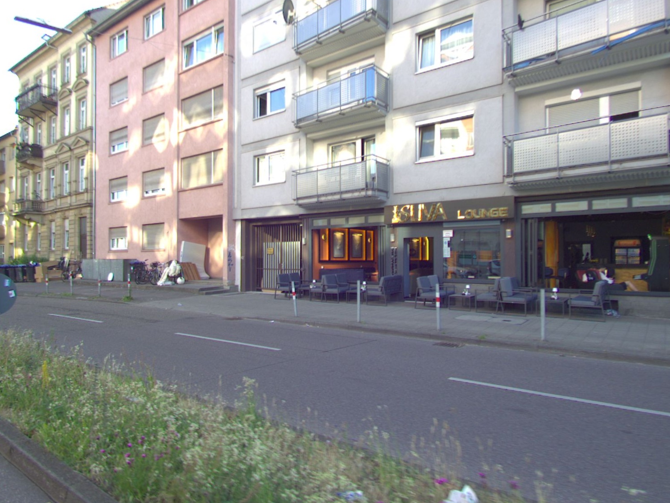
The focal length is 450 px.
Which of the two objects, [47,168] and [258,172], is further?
[47,168]

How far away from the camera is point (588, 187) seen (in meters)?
12.0

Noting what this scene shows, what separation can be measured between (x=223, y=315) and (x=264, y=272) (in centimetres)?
647

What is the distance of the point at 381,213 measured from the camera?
15.7 m

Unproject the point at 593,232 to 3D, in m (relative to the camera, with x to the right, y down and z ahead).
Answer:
(8.79, -0.63, 16.22)

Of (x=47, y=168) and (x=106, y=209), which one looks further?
(x=47, y=168)

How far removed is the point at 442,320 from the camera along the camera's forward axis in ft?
36.2

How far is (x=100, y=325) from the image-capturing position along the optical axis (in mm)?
10582

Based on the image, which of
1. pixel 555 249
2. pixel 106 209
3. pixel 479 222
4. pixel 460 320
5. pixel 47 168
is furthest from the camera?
pixel 47 168

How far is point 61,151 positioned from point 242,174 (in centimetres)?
1854

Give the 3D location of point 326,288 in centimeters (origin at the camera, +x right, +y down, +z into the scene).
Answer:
(-33, 120, 1518)

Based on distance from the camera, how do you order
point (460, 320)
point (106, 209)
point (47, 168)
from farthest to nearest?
point (47, 168) → point (106, 209) → point (460, 320)

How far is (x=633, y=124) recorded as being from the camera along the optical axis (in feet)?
35.1

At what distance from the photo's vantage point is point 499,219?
1349 centimetres

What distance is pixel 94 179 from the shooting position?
27.2m

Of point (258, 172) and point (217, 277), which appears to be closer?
point (258, 172)

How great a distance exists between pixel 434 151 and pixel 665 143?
5853 millimetres

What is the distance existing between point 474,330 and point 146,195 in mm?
20148

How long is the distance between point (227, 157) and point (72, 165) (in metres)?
15.8

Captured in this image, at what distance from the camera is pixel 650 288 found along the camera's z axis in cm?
1422

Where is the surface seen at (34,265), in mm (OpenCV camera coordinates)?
(-19036, 868, 26849)

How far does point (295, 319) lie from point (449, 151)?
7.27 m

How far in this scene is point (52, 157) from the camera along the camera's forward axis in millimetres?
30593
